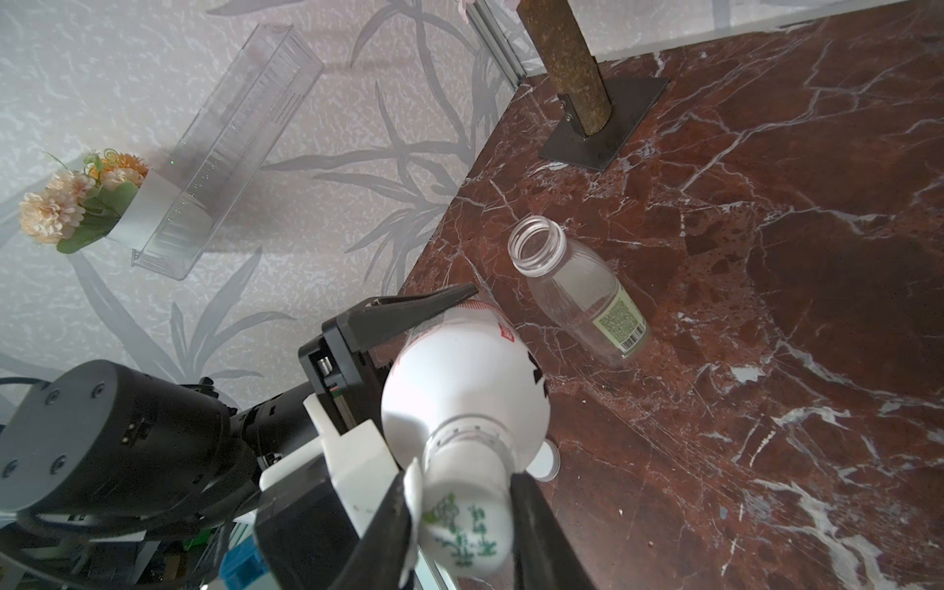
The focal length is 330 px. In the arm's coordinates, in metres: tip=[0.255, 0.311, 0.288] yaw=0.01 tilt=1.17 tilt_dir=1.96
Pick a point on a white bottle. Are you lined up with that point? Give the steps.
White bottle: pixel (463, 404)
Spot straight below the gripper: (463, 486)
Gap right in the picture ≈ -0.007 m
Gap up in the picture ≈ 0.025 m
Picture right, in the arm's axes = (cos(yaw), sin(yaw)) = (cos(0.01), sin(0.01)) = (1.000, 0.010)
Picture up, in the arm's axes = (-sin(yaw), cos(yaw)) = (-0.010, 1.000)
Move = gap right * picture right + gap up * picture up = -0.007 * (1.000, 0.010) + 0.025 * (-0.010, 1.000) = (-0.007, 0.025) m
Goal = tip + move = (0.255, 0.311) + (-0.007, 0.025) = (0.248, 0.336) m
Length of the move = sqrt((-0.007)^2 + 0.025^2) = 0.026 m
Lined up (within 0.02 m)? 0.026 >= 0.02, so no
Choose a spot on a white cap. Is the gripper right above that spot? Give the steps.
White cap: pixel (467, 529)
Spot straight below the gripper: (463, 486)
Gap right in the picture ≈ 0.010 m
Gap up in the picture ≈ -0.009 m
Picture right, in the arm's axes = (cos(yaw), sin(yaw)) = (cos(0.01), sin(0.01)) = (1.000, 0.010)
Picture up, in the arm's axes = (-sin(yaw), cos(yaw)) = (-0.010, 1.000)
Move = gap right * picture right + gap up * picture up = 0.010 * (1.000, 0.010) + (-0.009) * (-0.010, 1.000) = (0.010, -0.009) m
Goal = tip + move = (0.255, 0.311) + (0.010, -0.009) = (0.265, 0.302) m
Length of the move = sqrt(0.010^2 + (-0.009)^2) = 0.013 m
Lined up (within 0.02 m)? 0.013 < 0.02, so yes
